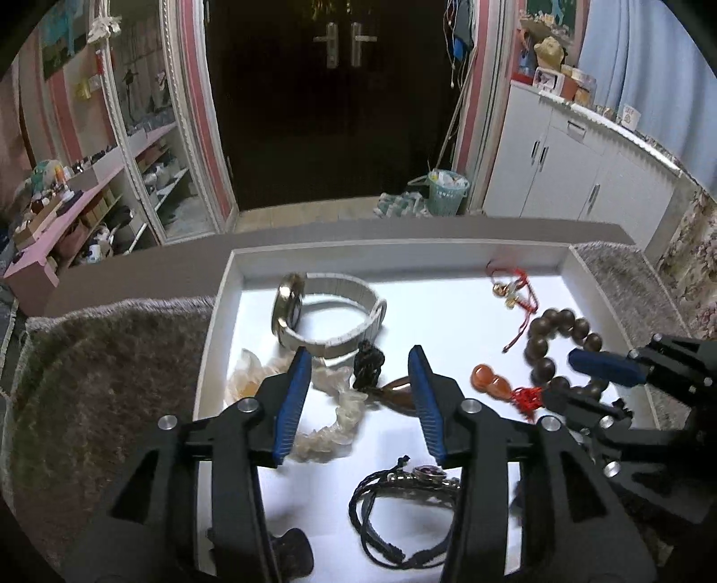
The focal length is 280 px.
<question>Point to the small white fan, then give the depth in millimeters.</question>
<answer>Small white fan not visible.</answer>
<question>Locate the white tray with one point.</question>
<answer>column 215, row 323</answer>
<question>Where in the image do you see a white-strap watch, and how far from the camera (in millimeters)?</question>
<answer>column 323, row 314, 208 mm</answer>
<question>Locate an amber drop pendant and estimate the distance from the camera (millimeters).</question>
<answer>column 397, row 395, 159 mm</answer>
<question>What is the true 3D distance from the surface at column 368, row 371 to the surface at column 428, row 70, in millimeters? A rough figure will do.</question>
<answer>1645 mm.</answer>
<question>Is the gap between the camera and the surface at column 209, row 160 smaller than 2000 mm?</question>
<answer>Yes.</answer>
